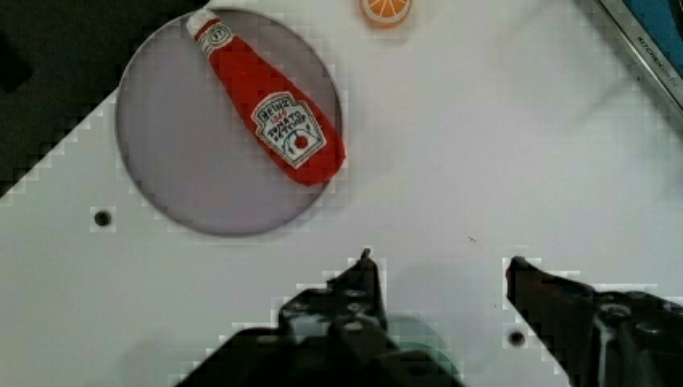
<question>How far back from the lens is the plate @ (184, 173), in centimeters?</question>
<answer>51.8 centimeters</answer>
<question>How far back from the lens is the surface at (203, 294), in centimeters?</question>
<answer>54.6 centimeters</answer>
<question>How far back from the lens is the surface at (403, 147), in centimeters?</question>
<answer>54.8 centimeters</answer>
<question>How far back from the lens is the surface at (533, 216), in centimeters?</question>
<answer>54.8 centimeters</answer>
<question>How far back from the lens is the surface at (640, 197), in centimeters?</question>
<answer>55.0 centimeters</answer>
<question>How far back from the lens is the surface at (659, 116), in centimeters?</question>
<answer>55.2 centimeters</answer>
